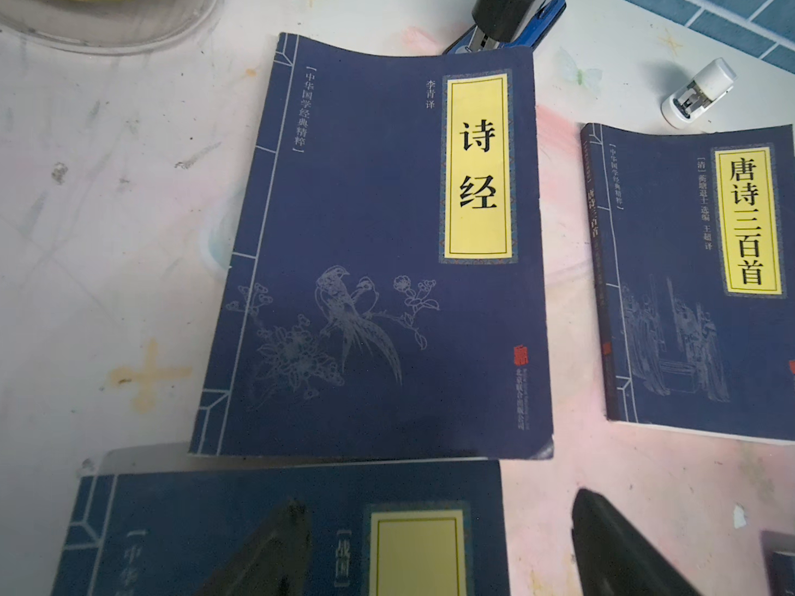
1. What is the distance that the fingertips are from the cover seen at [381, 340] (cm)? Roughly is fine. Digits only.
7
